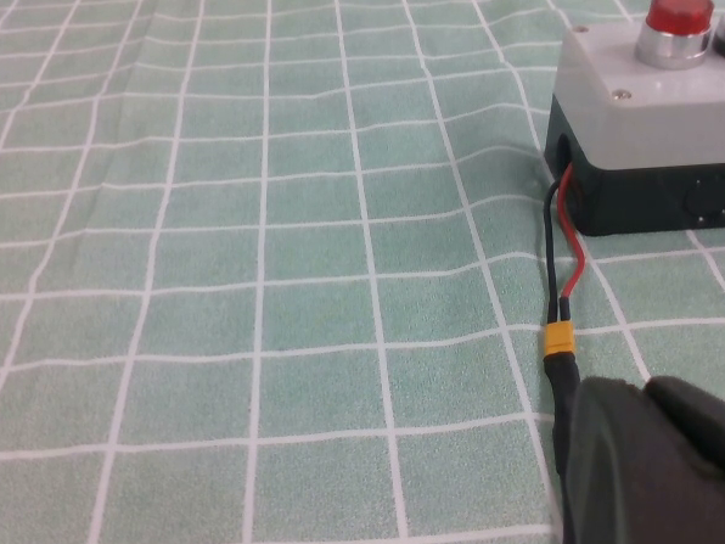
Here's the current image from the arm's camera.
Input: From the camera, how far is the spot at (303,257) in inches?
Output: 13.1
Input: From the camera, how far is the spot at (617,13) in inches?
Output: 18.8
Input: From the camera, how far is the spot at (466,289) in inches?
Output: 12.0
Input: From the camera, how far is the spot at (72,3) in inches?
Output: 23.0
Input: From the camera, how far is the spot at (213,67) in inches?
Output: 18.9
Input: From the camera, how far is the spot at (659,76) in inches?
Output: 11.5
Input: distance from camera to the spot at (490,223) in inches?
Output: 13.1
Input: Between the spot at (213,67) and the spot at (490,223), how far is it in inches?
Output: 9.5
